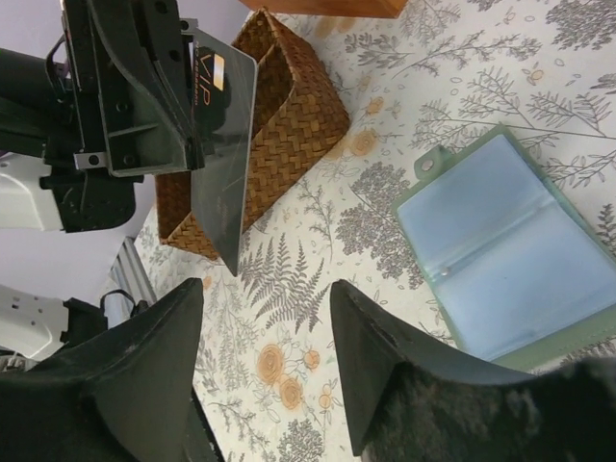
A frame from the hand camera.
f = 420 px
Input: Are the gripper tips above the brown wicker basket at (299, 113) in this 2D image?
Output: No.
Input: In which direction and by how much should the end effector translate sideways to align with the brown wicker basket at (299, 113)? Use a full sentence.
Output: Laterally, the brown wicker basket lies away from the gripper tips by 3.0 cm right.
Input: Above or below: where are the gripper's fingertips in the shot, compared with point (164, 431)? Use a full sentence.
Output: The gripper's fingertips appear above point (164, 431) in the shot.
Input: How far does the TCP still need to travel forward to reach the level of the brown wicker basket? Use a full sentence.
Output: Along where the gripper points, the separation between its tips and the brown wicker basket is 26.3 cm.
